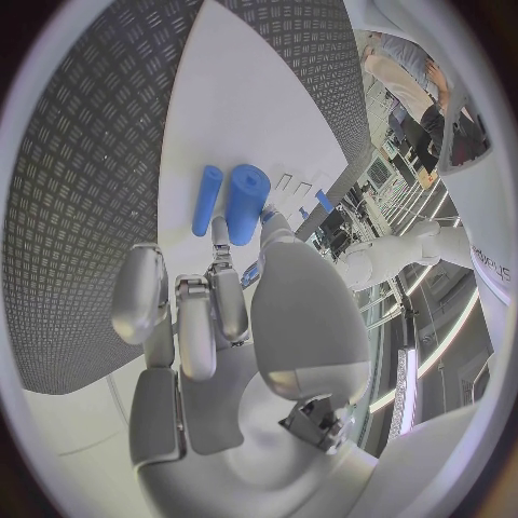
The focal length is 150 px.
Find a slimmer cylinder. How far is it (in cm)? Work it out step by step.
Position in the image: (206, 201)
Endpoints: (200, 235), (214, 167)
Span in pixels = sqrt((214 - 200)**2 + (235 - 167)**2) = 69 px
Physical span ~ 4.7 cm
Depth = focal length * physical span / span in pixels = 150 * 4.7 / 69 = 10.2 cm
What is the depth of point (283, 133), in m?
0.114
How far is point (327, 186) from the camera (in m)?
0.294
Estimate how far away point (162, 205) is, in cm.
9.5
